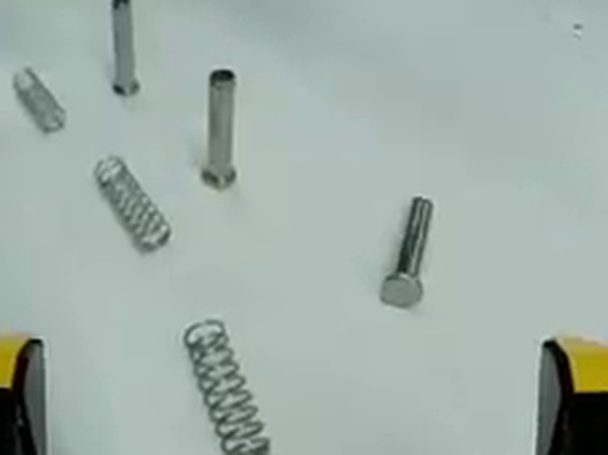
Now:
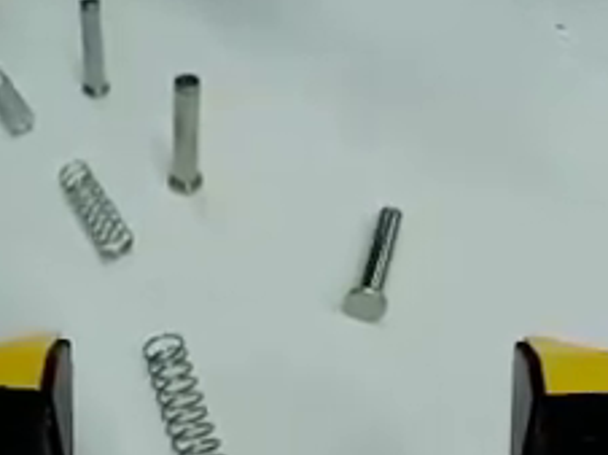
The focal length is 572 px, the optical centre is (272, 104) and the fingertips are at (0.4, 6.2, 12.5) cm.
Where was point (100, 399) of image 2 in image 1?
[137, 386]
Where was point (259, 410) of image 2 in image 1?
[301, 398]
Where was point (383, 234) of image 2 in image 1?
[416, 223]
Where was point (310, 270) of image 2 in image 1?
[346, 259]
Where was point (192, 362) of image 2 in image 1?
[233, 348]
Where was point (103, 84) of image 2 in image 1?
[133, 83]
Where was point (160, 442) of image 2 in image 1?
[202, 427]
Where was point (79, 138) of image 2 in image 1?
[112, 135]
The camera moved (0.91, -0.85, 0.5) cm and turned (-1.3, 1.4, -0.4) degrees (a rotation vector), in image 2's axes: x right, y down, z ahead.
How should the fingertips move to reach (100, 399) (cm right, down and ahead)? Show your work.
Same point in image 1: (137, 386)
Lens distortion: too large to triangulate
Depth ≈ 17.3 cm
Right of the camera ≈ -6.0 cm
Down from the camera ≈ 10.3 cm
Offset = (right, down, depth) - fingertips = (-6.0, 10.3, 17.3) - (0.4, 6.2, 12.5) = (-6.4, 4.1, 4.8) cm
Between the fingers? no
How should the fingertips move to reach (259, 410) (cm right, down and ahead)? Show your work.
Same point in image 1: (301, 398)
Lens distortion: too large to triangulate
Depth ≈ 17.7 cm
Right of the camera ≈ -0.5 cm
Down from the camera ≈ 10.6 cm
Offset = (right, down, depth) - fingertips = (-0.5, 10.6, 17.7) - (0.4, 6.2, 12.5) = (-0.9, 4.4, 5.2) cm
Between the fingers? no
